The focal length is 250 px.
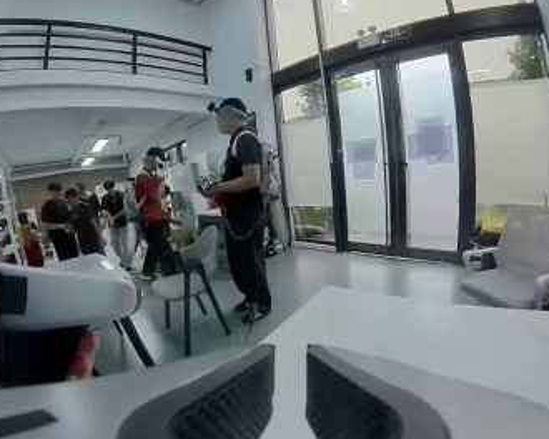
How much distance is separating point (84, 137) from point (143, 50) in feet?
8.269

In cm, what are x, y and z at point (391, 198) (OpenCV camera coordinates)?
(141.5, -25.7, 284.3)

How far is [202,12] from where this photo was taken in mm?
4015

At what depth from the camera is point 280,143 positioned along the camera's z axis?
390.7 cm

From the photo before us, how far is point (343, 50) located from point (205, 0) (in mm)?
3243

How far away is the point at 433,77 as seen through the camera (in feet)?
7.370

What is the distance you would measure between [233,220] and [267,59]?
3.124m

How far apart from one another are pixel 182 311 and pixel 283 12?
448.6 centimetres

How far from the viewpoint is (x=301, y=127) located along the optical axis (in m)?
3.595

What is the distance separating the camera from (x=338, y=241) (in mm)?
3436

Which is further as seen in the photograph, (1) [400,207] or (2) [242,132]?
(1) [400,207]

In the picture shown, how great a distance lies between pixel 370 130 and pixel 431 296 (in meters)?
2.050

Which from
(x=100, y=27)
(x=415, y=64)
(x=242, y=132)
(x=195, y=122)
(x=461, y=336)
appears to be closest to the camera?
(x=461, y=336)

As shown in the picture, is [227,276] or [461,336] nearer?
[461,336]

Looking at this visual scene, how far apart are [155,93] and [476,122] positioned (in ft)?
14.095

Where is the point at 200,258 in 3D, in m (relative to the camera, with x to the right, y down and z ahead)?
(-0.526, 0.275, 1.740)

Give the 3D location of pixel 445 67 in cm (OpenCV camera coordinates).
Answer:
(181.9, -166.6, 213.5)

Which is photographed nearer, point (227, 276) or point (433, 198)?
point (433, 198)

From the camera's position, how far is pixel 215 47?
4075mm

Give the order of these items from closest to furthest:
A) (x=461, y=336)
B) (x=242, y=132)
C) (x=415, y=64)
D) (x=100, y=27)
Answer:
(x=461, y=336), (x=242, y=132), (x=415, y=64), (x=100, y=27)

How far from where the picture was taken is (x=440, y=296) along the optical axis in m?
1.903

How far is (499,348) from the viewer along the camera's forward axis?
366 mm

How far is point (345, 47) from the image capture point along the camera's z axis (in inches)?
110.14
